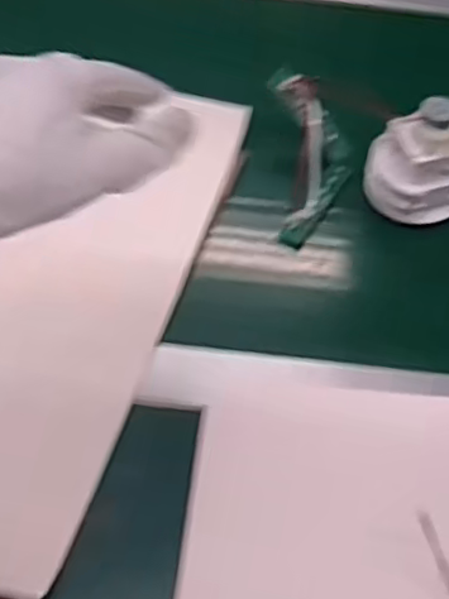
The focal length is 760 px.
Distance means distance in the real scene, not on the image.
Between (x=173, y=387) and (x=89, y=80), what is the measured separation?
212 millimetres

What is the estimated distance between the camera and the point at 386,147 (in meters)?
0.527

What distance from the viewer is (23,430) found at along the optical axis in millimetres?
425

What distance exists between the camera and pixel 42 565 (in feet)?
1.295

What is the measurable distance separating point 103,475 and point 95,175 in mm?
188

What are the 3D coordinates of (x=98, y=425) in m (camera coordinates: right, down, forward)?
(-0.070, 0.070, 0.441)

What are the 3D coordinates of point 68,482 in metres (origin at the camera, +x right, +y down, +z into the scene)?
(-0.081, 0.097, 0.421)

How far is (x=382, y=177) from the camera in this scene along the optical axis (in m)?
0.530

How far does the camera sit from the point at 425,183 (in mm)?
515

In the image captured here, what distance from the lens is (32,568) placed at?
15.41 inches

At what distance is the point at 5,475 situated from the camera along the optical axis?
1.339ft

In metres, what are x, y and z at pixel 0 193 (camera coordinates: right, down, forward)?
(-0.079, -0.038, 0.281)

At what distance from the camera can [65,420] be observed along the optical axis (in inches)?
17.24

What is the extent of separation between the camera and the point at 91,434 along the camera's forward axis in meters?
0.438
